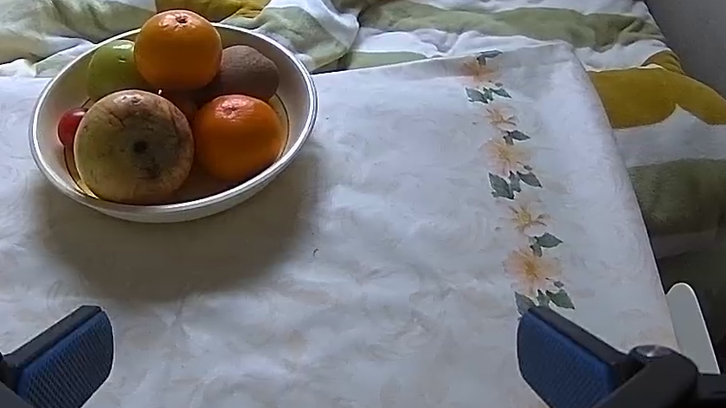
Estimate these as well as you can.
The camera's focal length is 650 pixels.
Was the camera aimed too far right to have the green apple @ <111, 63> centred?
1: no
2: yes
2

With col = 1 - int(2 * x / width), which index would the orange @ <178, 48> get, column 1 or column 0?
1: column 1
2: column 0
1

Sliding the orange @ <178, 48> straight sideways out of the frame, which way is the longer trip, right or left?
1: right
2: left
1

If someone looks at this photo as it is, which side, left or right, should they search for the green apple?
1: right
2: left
2

